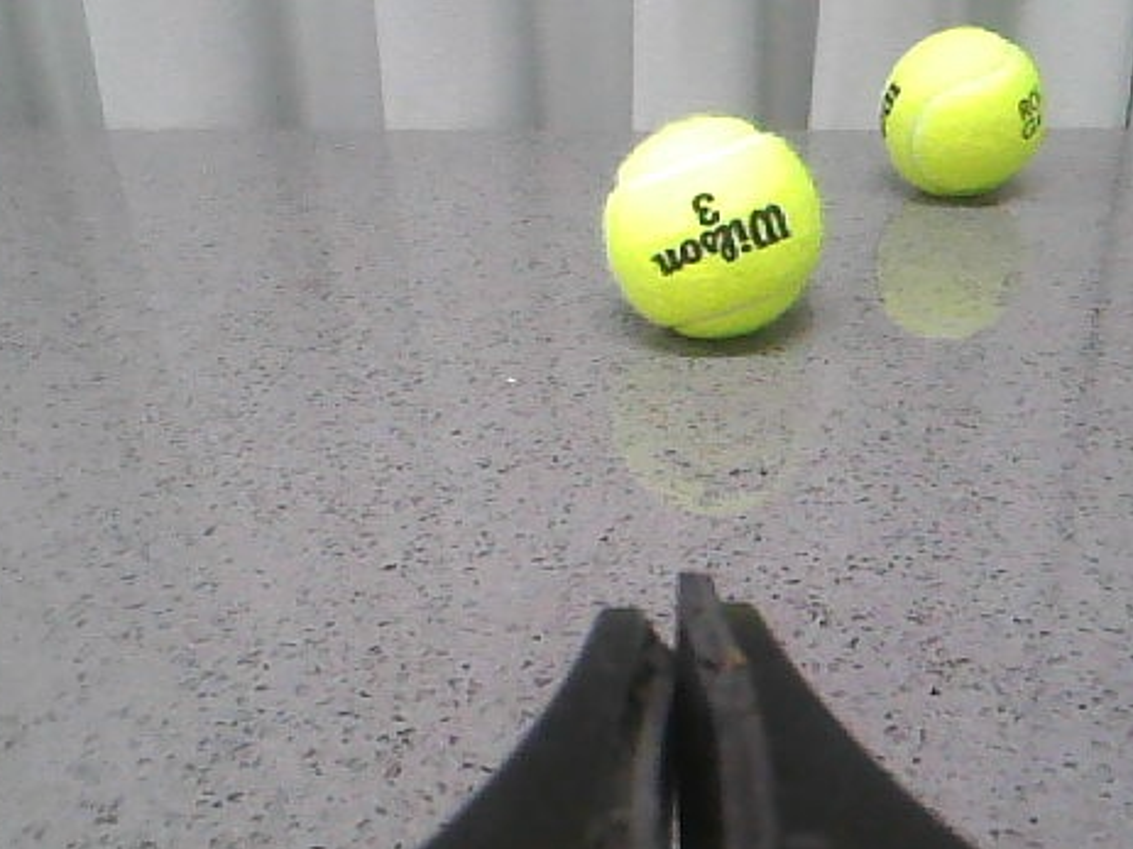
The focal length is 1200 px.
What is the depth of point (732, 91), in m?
0.636
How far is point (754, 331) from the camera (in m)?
0.400
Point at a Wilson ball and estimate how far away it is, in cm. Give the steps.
Position in the image: (713, 233)
Edge pixels: (667, 326), (757, 128)
Apparent span = sqrt((757 - 667)^2 + (326 - 128)^2) = 217 px
Real span: about 6.7 cm
Distance from the camera = focal length * real span / apparent span = 1200 * 6.7 / 217 = 37.1 cm
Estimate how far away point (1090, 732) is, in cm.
22.1
